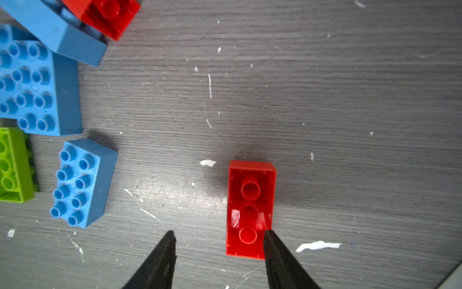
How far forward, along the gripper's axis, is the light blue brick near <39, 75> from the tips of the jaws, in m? 0.067 meters
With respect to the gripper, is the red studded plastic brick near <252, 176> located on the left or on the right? Right
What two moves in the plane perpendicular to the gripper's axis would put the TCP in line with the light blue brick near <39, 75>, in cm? 13.1 centimeters to the left, then 7.7 centimeters up
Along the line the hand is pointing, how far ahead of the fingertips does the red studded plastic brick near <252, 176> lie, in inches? 1.2 inches
